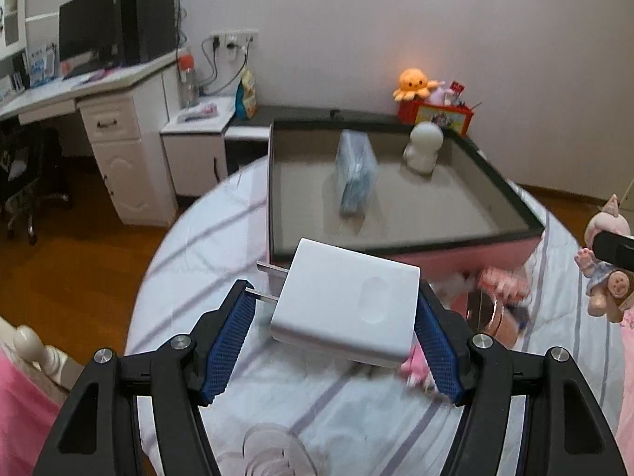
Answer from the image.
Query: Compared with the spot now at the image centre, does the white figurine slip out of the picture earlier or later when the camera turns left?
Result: earlier
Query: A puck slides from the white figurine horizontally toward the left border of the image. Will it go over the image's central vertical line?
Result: yes
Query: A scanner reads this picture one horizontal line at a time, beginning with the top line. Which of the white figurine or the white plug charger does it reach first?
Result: the white figurine
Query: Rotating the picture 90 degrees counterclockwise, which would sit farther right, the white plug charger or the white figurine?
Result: the white plug charger
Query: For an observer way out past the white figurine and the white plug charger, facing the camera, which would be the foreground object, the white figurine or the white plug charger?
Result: the white figurine
